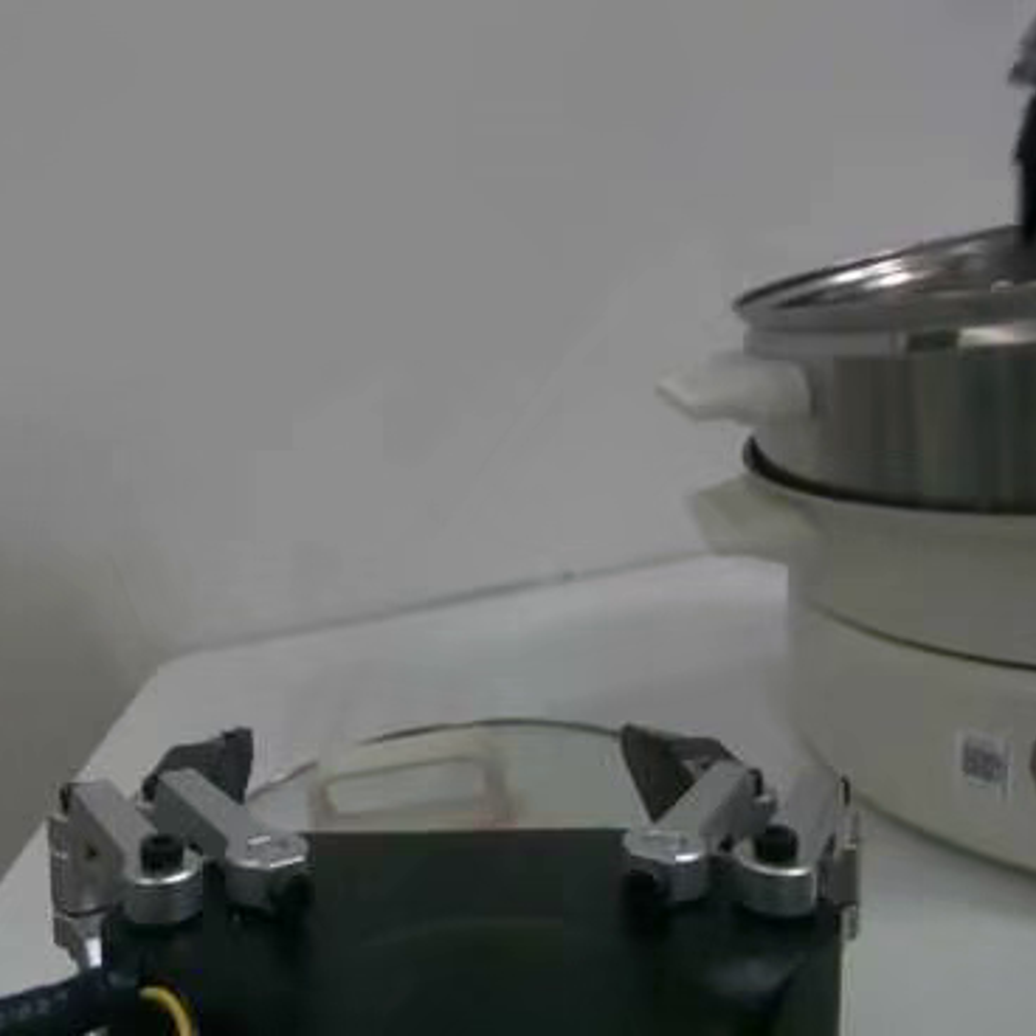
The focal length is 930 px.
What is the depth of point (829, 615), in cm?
38.7
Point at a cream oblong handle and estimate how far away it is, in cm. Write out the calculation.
Position in the image: (750, 389)
Opposite edges: (660, 388), (809, 388)
Span in the image = 809 − 660 = 149 px
Real span ≈ 6.3 cm
Distance = focal length × real span / span in the image = 930 × 6.3 / 149 = 39.3 cm
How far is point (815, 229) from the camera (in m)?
0.680
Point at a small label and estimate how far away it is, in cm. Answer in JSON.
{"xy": [986, 755], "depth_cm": 33.0}
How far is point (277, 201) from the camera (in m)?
0.708
